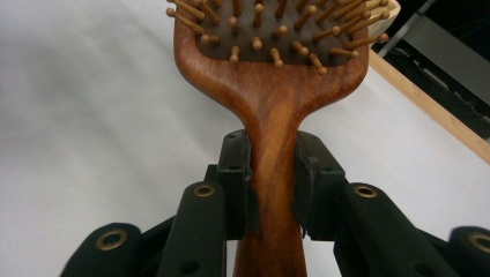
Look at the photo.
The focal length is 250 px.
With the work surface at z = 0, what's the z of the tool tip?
0.098 m
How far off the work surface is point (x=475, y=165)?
0.000 m
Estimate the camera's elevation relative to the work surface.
0.188 m
